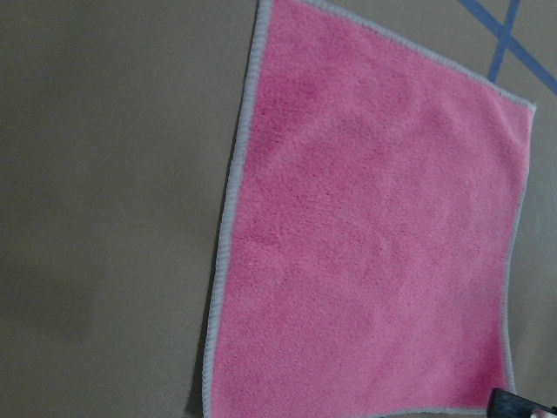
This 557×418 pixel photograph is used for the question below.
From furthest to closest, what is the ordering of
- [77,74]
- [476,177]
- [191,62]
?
[476,177]
[191,62]
[77,74]

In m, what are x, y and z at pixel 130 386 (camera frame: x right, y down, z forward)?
(-0.071, 0.084, 0.192)

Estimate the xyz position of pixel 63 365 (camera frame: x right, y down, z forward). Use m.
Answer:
(-0.095, 0.068, 0.177)

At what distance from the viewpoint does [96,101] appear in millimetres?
169

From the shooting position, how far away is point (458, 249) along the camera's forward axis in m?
0.292

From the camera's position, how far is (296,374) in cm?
23.6

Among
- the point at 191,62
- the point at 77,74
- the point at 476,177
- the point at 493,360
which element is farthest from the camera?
the point at 493,360

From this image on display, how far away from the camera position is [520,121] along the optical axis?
0.309m

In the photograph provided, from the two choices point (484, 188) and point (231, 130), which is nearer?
point (231, 130)

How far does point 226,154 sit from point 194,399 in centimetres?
12.7

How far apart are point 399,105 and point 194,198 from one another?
5.40 inches

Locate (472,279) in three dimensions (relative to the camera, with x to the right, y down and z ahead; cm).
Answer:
(14.7, 5.2, 30.6)

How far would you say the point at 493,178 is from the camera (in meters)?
0.303

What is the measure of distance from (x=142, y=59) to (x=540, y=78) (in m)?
0.303

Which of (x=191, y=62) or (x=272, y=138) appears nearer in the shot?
(x=191, y=62)

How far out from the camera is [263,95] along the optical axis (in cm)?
20.4

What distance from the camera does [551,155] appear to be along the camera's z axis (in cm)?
33.7

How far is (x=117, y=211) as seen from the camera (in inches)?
7.05

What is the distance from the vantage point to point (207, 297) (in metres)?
0.206

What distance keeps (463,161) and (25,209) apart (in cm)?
26.2

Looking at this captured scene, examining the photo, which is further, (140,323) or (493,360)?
(493,360)

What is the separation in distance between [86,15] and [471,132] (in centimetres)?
24.5

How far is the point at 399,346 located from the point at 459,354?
7.0 cm
